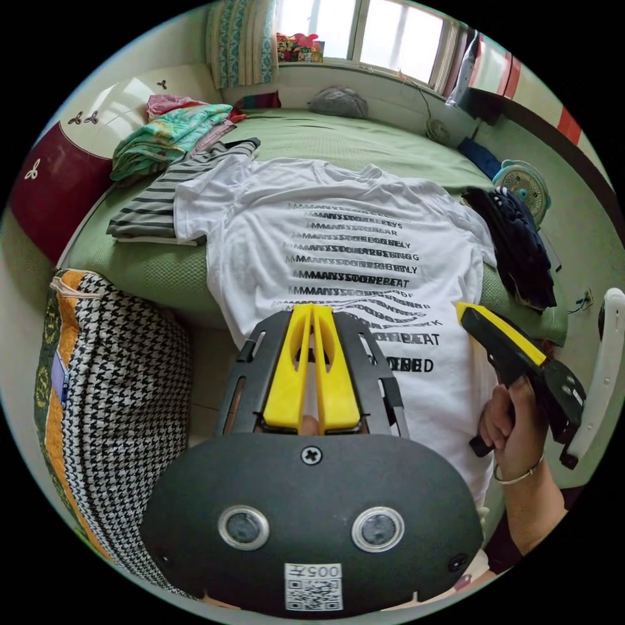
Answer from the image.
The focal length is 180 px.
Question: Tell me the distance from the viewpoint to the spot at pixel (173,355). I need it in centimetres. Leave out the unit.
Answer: 44.3

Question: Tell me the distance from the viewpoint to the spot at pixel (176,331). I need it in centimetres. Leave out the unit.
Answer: 47.6

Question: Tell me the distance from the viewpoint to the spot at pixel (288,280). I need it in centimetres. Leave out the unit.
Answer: 25.7

